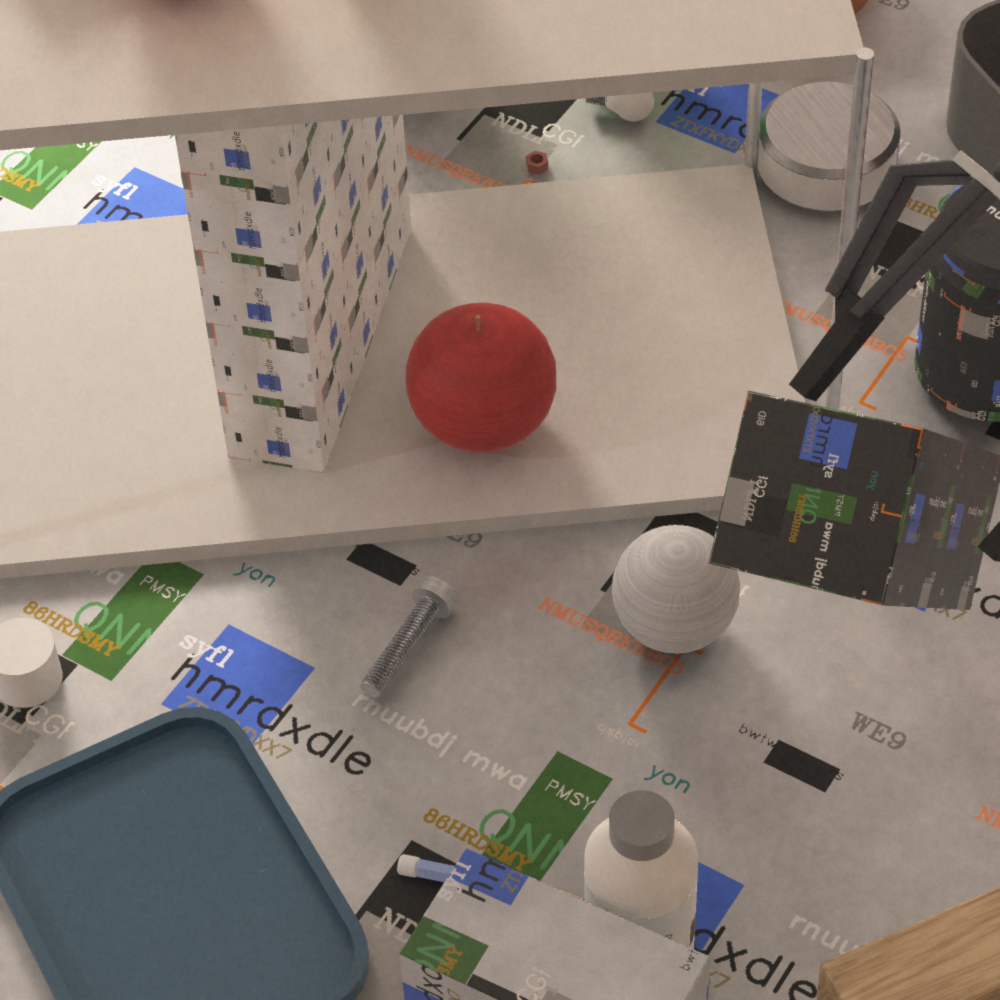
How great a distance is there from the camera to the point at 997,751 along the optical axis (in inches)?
54.79

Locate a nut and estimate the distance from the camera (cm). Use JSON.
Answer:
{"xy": [537, 166], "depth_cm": 166.6}

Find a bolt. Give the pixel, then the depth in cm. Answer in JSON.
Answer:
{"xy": [426, 608], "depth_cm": 144.2}

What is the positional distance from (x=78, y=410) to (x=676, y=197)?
1.247ft

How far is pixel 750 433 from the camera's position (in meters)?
1.120

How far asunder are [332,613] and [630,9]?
37.5 cm

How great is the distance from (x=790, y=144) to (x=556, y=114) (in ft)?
0.524

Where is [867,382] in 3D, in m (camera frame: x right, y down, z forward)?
(0.209, -0.067, 1.554)

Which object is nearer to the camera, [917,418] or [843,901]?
[843,901]

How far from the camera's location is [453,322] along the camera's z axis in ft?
4.839

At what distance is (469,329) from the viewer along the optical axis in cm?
146.9

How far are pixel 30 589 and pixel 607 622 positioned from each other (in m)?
0.313

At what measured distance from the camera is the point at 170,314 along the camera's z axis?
1589 mm

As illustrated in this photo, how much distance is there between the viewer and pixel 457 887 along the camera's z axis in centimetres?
125.6

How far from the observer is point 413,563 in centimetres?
148.1

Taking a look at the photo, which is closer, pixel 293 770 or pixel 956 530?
pixel 956 530

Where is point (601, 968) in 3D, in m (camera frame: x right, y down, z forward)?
(0.046, 0.211, 1.227)

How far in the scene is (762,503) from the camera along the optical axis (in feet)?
3.663
